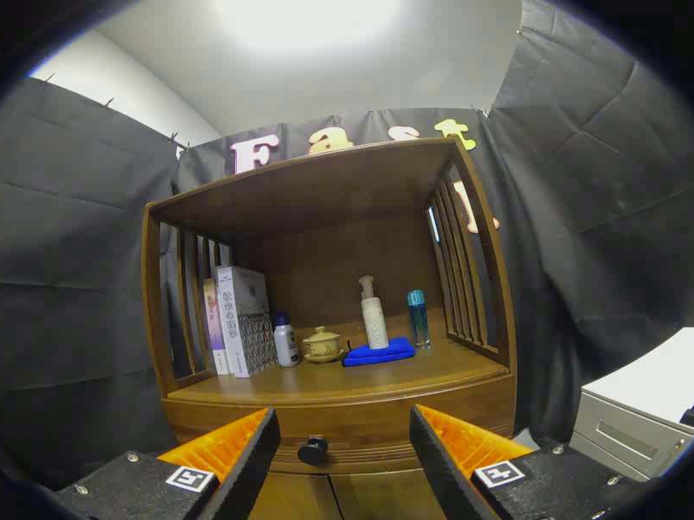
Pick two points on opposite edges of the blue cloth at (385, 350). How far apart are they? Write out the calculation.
Physical size ≈ 13.5 cm
Edge pixels: (342, 359), (411, 345)
Size in pixels = √((411 - 342)² + (359 - 345)²) = 70 px
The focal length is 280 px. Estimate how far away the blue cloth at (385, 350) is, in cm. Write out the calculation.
Depth = focal length · physical size / size in pixels = 280 · 13.5 / 70 = 54.0 cm
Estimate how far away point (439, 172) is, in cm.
43.6
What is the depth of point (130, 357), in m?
0.766
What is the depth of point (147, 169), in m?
1.015
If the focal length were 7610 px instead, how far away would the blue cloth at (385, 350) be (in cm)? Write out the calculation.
Depth = focal length · physical size / size in pixels = 7610 · 13.5 / 70 = 1467.6 cm
